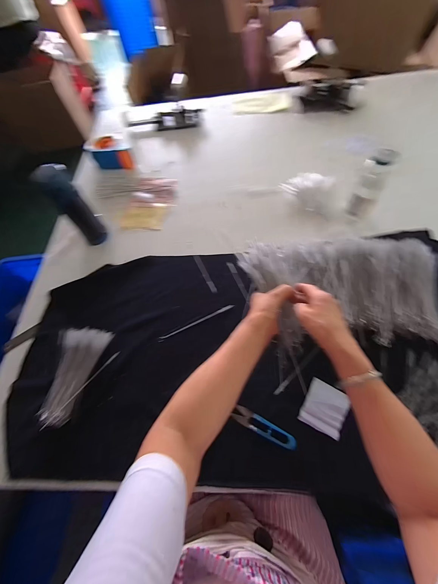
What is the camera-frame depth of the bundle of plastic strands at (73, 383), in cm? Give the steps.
Opposite edges: (93, 329), (41, 426)
Actual size across the view ≈ 22.8 cm
Size in the image = √((93 - 41)² + (426 - 329)²) = 110 px
Focal length ≈ 240 px
Depth = focal length · actual size / size in the image = 240 · 22.8 / 110 = 49.7 cm
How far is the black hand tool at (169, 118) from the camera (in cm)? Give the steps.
Opposite edges: (126, 123), (200, 116)
Actual size across the view ≈ 26.9 cm
Size in the image = √((200 - 126)² + (123 - 116)²) = 74 px
Depth = focal length · actual size / size in the image = 240 · 26.9 / 74 = 87.2 cm
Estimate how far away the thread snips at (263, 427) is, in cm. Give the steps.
Opposite edges: (233, 410), (296, 447)
Actual size across the view ≈ 12.9 cm
Size in the image = √((296 - 233)² + (447 - 410)²) = 73 px
Depth = focal length · actual size / size in the image = 240 · 12.9 / 73 = 42.4 cm
